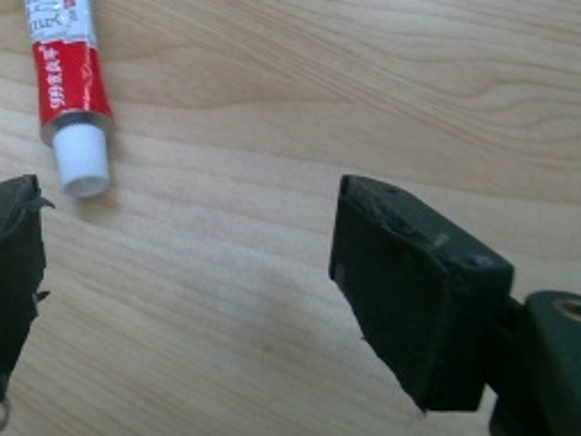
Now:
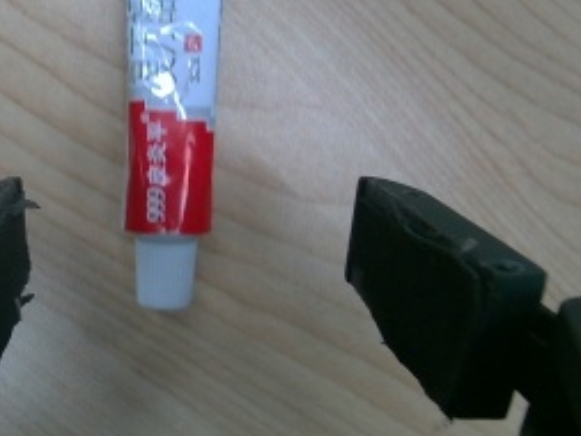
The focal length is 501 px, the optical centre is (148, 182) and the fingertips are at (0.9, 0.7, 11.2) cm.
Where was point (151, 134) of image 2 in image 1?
[47, 56]
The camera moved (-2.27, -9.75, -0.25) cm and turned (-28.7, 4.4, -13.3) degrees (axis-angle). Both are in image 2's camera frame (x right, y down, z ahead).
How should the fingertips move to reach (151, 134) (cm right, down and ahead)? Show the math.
Same point in image 1: (47, 56)
Lens distortion: small
Corrected for the turn = (47, 56) rotated by (28.7, -4.4, 13.3) degrees = (44, -324)
Shift in y = -324 − 134 = -458 px
Pixels from centre = -324 − 182 = -506 px
Depth = (focal length × move down − pixels from centre × move ahead) ÷ shift = (501 × (-9.75) − (-506) × (-0.25)) ÷ (-458) = (-4884.75 − 126.5) ÷ (-458) = -5011.25 ÷ (-458) = 10.9 cm
Right of the camera = (x − centre x) × depth ÷ focal length = (151 − 148) × 10.9 ÷ 501 = 0.1 cm
Down from the camera = (y − centre y) × depth ÷ focal length = (134 − 182) × 10.9 ÷ 501 = -1.0 cm
From the fingertips = (right, down, depth) − fingertips = (0.1, -1.0, 10.9) − (0.9, 0.7, 11.2) = (-0.8, -1.7, -0.3) cm
Between the fingers? maybe
